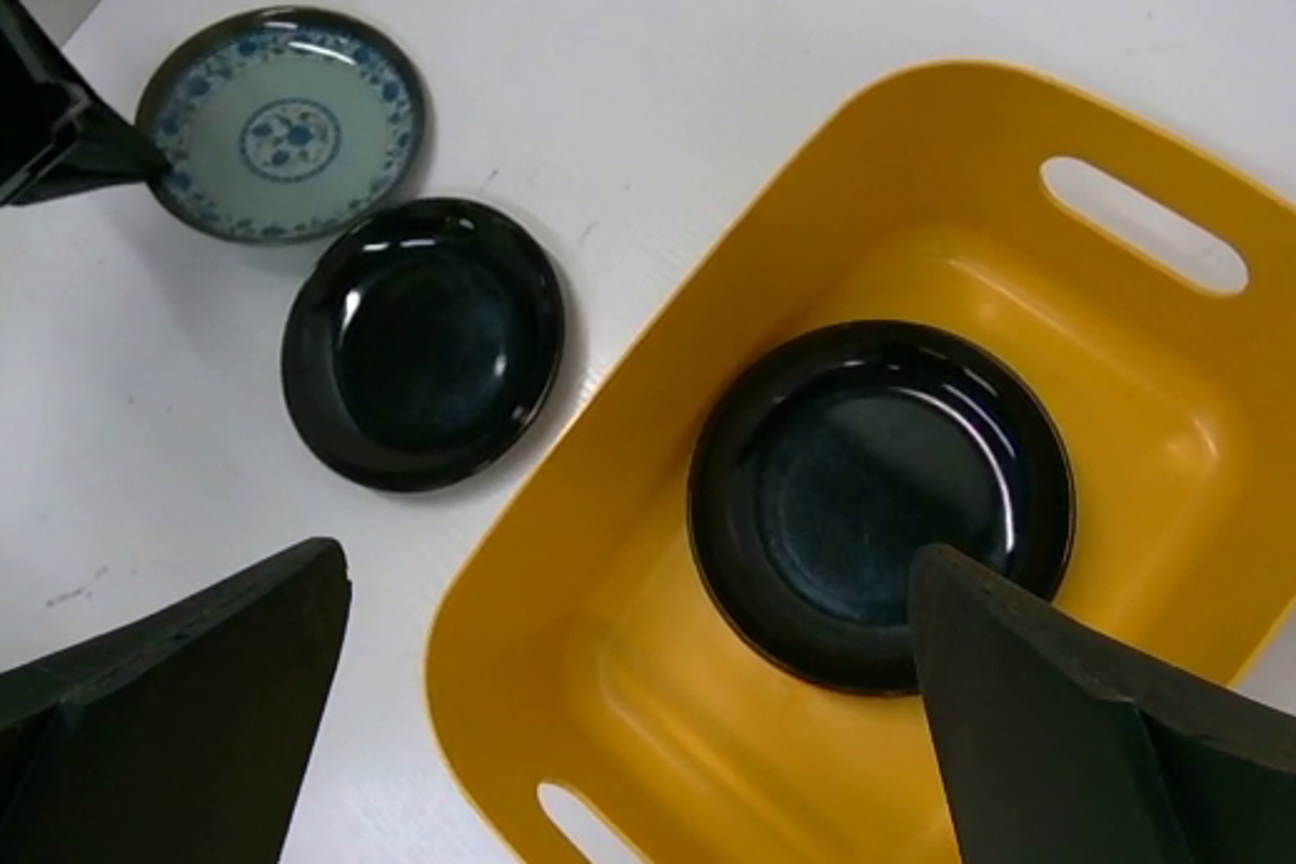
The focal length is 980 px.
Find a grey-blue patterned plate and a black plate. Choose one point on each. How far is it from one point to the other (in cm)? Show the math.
Grey-blue patterned plate: at (285, 113), depth ≈ 53.3 cm
Black plate: at (875, 443), depth ≈ 39.7 cm
Gap across the image ≈ 34.3 cm
Depth gap = 53.3 - 39.7 = 13.6 cm
Straight-line distance = √(gap across the image² + depth gap²) = √(34.3² + 13.6²) = 36.9 cm
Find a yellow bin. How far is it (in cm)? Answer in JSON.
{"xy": [1229, 425], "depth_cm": 38.7}
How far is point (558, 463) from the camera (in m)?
0.345
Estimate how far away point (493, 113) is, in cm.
51.4
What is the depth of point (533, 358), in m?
0.461
